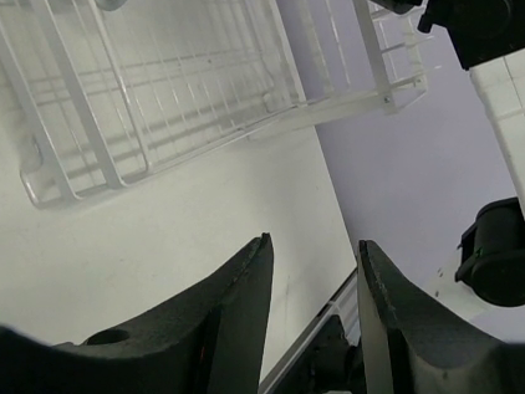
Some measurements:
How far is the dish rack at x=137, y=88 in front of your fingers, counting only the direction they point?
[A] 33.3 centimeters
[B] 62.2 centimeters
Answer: A
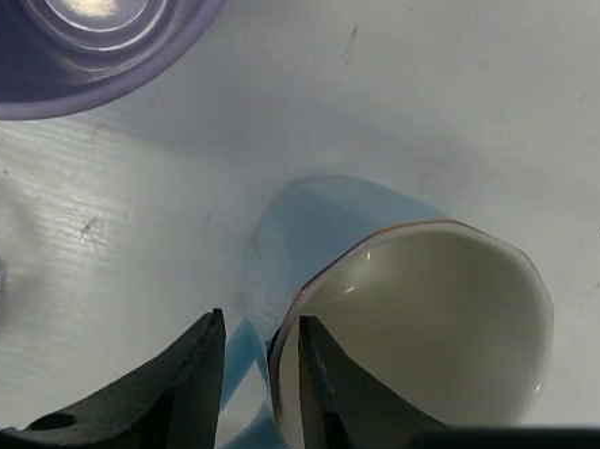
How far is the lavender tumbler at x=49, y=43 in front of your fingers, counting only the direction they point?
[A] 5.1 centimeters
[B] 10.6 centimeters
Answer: B
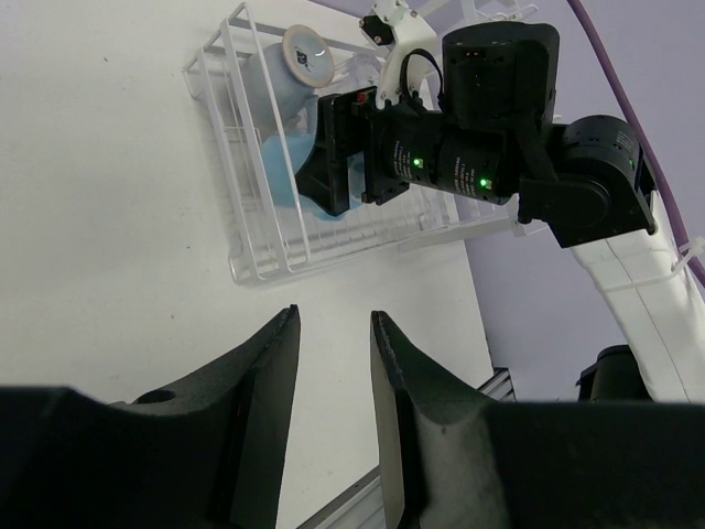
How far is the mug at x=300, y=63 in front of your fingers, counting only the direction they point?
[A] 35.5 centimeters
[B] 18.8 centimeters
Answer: A
